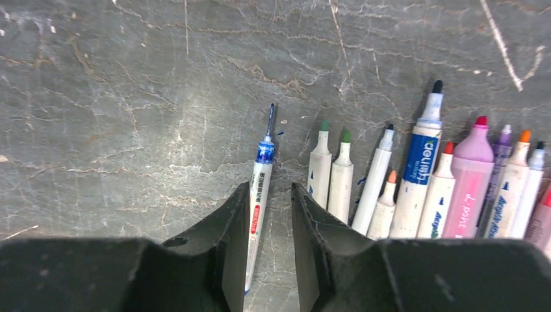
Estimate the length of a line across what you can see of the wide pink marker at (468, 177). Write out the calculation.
Physical size ~ 1.9 cm
Edge pixels: (454, 175), (488, 180)
Apparent size = sqrt((488 - 454)**2 + (180 - 175)**2) = 34 px
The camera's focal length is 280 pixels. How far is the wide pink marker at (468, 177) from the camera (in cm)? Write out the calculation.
Distance from the camera = focal length * physical size / apparent size = 280 * 1.9 / 34 = 15.6 cm
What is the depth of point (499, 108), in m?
0.162
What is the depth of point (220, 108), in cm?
17.0
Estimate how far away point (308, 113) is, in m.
0.168
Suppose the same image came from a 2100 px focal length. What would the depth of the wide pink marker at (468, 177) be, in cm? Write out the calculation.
Distance from the camera = focal length * physical size / apparent size = 2100 * 1.9 / 34 = 117.4 cm
